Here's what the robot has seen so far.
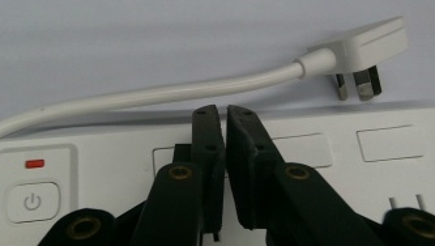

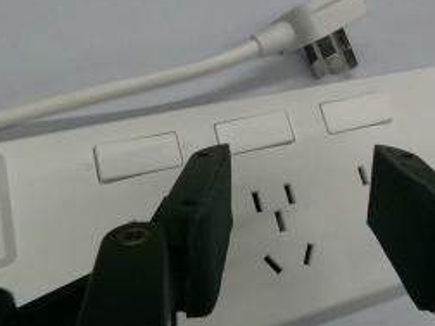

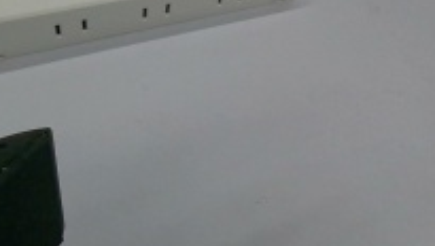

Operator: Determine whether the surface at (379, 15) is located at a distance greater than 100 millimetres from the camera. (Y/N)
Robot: Y
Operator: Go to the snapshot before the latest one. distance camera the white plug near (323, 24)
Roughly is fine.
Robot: I'd say 153 millimetres.
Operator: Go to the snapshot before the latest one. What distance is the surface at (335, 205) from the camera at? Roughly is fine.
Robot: Depth: 137 millimetres.
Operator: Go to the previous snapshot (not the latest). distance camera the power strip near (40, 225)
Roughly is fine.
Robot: Roughly 134 millimetres from the viewpoint.
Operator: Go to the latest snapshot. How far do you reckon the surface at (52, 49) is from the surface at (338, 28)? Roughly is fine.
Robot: Roughly 162 millimetres in a straight line.
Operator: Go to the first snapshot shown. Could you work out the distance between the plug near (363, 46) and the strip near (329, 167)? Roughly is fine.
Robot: It's about 56 millimetres.
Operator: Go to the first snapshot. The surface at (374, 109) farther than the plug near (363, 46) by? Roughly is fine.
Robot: I'd say 31 millimetres.
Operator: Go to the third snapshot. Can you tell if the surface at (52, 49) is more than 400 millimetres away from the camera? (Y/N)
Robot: N
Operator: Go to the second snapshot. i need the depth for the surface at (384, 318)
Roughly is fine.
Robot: The camera is 148 millimetres from the surface at (384, 318).
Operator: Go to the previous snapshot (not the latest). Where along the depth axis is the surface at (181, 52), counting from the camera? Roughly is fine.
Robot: That's 183 millimetres.
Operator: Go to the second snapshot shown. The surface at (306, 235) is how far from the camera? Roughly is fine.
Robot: Roughly 134 millimetres from the viewpoint.
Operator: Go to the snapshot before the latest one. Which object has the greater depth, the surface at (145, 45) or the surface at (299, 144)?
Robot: The surface at (145, 45) sits farther back.
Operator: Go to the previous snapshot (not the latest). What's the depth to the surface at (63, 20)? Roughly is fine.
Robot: 186 millimetres, roughly.
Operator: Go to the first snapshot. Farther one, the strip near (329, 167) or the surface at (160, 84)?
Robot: The surface at (160, 84), by depth.
